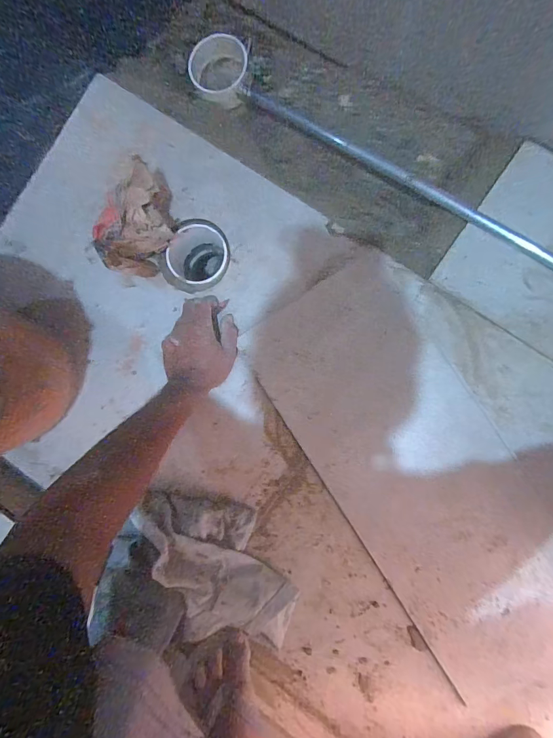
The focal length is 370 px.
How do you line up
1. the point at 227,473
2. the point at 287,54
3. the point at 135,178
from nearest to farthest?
the point at 135,178, the point at 227,473, the point at 287,54

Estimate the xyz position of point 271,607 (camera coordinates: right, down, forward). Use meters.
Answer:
(-0.007, 0.321, 0.499)

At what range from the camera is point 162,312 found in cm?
56.5

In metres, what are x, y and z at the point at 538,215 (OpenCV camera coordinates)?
(0.370, -0.216, 0.523)

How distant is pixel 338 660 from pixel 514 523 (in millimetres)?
312

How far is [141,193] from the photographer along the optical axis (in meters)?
0.475

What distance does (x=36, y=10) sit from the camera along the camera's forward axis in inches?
19.21

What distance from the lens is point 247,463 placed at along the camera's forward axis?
1.822ft

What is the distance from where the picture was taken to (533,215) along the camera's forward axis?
0.523m

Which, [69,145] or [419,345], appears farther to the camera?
[69,145]

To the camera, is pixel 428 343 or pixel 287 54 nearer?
pixel 428 343

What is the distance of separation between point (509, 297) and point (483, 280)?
0.139 ft

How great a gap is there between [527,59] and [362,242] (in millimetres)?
333

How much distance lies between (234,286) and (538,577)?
1.895ft

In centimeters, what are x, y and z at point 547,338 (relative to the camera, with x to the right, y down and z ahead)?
(37.1, -4.2, 50.6)

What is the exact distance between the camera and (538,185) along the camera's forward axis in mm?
517

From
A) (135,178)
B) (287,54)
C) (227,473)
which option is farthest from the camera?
(287,54)

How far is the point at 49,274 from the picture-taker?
58.4 cm

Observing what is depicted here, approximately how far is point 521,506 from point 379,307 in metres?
0.328

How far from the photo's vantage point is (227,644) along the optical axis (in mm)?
491

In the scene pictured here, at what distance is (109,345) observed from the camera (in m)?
0.580

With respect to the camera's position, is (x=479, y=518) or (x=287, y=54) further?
(x=287, y=54)

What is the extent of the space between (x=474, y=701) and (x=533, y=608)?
6.01 inches
